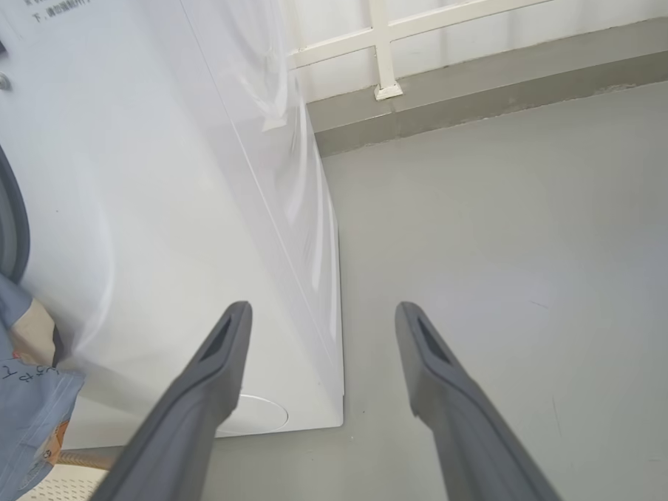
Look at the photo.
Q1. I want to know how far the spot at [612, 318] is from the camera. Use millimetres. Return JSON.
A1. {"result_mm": 436}

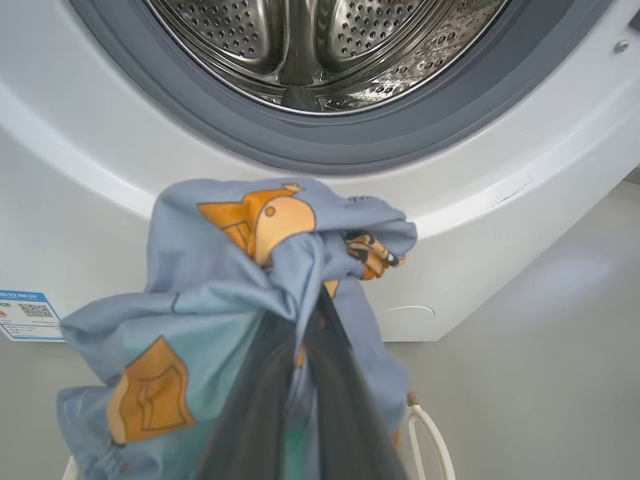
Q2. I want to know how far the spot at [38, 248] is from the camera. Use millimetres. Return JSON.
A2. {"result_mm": 236}

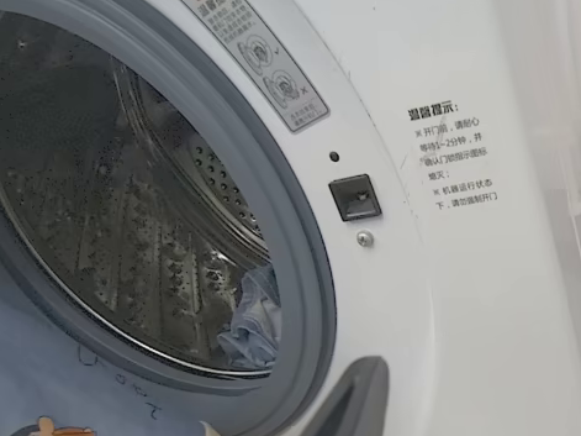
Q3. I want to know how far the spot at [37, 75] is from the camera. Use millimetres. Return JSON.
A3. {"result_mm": 638}

